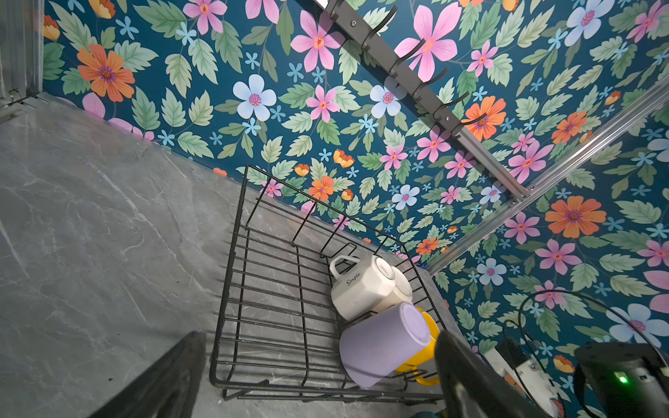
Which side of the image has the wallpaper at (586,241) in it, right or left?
Right.
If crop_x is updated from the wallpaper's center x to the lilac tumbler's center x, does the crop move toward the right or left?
Left.
